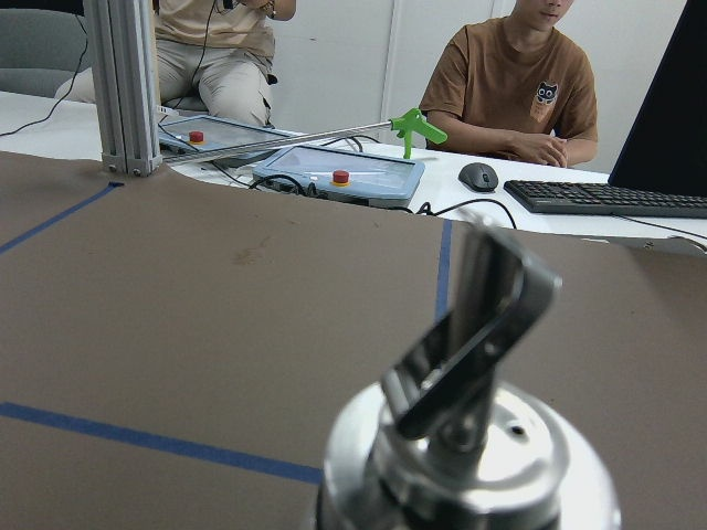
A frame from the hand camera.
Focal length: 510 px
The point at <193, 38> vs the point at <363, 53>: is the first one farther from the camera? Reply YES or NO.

NO

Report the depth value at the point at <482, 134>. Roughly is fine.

1.5 meters

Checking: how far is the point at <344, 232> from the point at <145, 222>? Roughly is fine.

0.2 meters

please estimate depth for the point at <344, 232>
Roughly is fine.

0.6 meters

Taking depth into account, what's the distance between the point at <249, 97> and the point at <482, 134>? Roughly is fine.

0.7 meters

